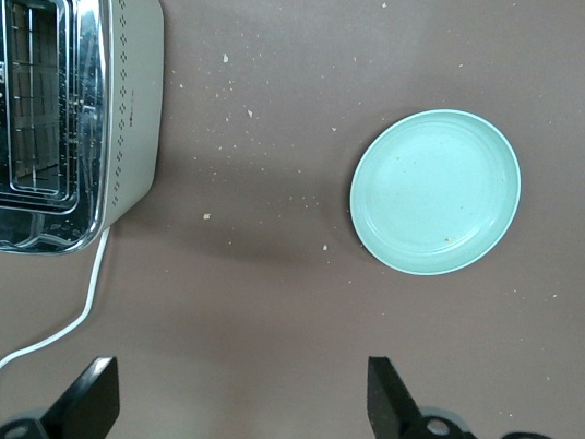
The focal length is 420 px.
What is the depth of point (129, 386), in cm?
58.7
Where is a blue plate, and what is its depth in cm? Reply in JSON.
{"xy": [436, 190], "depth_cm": 50.5}
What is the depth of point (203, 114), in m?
0.484
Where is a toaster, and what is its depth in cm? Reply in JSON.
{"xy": [72, 25], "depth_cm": 28.8}
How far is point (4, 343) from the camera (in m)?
0.566
